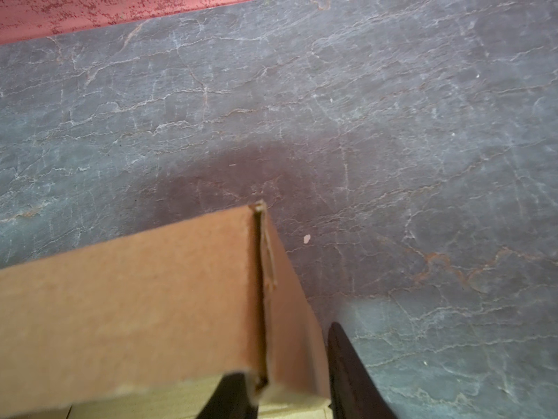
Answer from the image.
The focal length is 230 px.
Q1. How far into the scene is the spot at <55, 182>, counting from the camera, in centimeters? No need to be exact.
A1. 27

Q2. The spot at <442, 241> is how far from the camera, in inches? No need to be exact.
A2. 7

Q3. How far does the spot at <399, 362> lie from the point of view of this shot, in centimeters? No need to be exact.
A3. 16

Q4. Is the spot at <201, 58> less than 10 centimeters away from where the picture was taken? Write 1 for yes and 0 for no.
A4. 0

